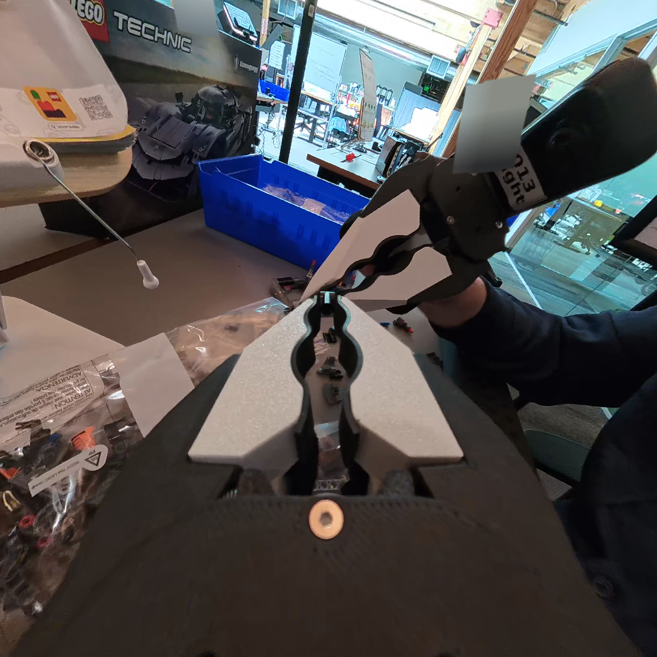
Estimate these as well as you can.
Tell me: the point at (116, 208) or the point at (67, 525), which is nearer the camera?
the point at (67, 525)

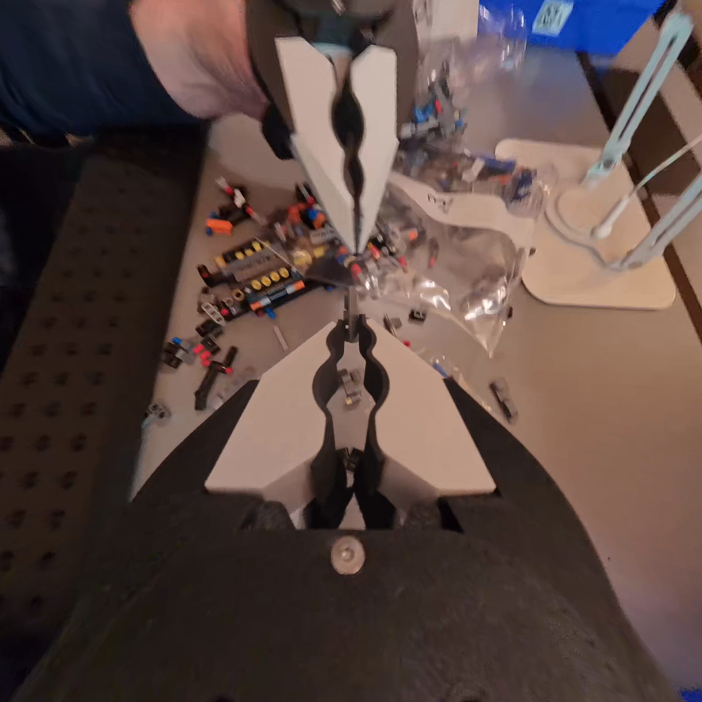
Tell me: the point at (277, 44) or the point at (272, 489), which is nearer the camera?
the point at (272, 489)

